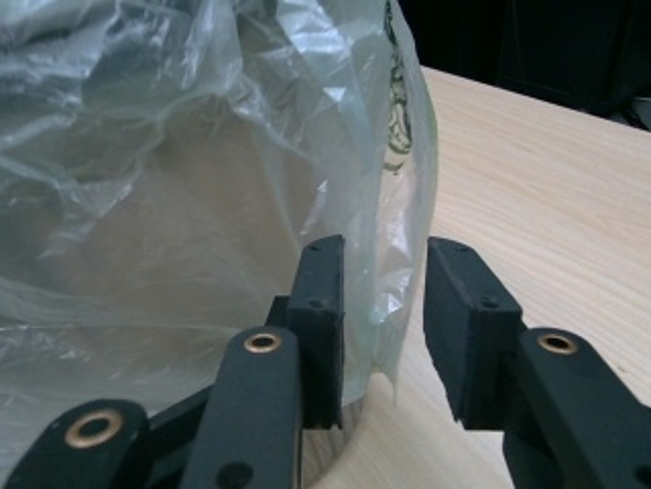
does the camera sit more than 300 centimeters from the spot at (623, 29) No.
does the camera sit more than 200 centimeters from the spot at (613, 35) No.
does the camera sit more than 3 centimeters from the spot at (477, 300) Yes.
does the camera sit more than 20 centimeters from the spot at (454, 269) No.
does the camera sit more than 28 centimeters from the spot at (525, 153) Yes.
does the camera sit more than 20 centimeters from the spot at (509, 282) Yes.
